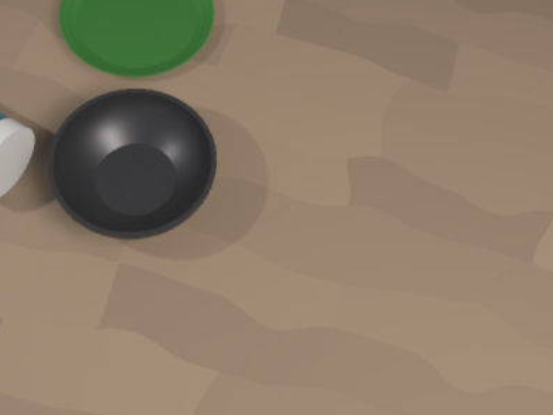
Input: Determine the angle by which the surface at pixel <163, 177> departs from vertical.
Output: ~90 deg
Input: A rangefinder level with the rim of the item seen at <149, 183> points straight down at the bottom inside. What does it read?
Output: ~0.032 metres
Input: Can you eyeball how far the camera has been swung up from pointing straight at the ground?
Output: ~25 deg
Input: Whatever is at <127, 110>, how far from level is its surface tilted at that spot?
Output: ~52 deg
